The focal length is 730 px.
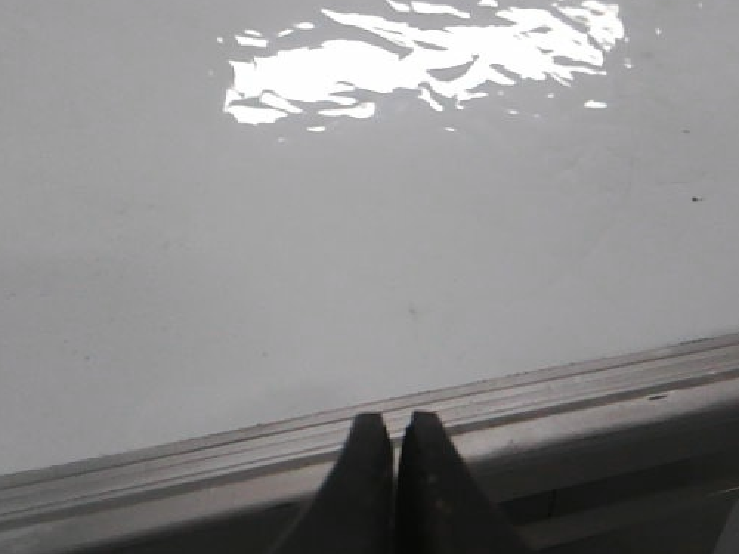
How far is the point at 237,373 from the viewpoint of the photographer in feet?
0.557

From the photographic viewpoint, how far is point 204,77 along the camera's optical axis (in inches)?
7.05

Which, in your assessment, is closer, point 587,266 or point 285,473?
point 285,473

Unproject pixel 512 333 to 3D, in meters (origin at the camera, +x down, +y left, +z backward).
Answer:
(0.014, -0.036, -0.181)

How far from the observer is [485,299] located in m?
0.181

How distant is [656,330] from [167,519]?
0.411ft

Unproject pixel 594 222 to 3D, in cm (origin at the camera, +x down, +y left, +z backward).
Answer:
(-1.4, -5.9, -18.9)

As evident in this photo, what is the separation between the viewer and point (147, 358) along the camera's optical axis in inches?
6.58

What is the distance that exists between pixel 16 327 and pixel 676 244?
16.2cm

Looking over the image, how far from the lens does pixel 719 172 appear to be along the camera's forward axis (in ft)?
0.644

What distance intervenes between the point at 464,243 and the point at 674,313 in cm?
5.8

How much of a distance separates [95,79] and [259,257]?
0.057 meters

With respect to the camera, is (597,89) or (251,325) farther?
(597,89)

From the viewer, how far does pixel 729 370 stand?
18.4 centimetres

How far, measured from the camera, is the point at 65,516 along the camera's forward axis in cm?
15.5

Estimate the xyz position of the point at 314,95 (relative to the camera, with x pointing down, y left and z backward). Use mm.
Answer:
(-46, 14, -183)

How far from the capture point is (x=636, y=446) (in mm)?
177

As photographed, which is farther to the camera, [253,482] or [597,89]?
[597,89]

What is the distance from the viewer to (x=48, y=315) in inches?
6.50

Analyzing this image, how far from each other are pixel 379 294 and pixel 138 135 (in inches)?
2.70

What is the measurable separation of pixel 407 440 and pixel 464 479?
0.043ft
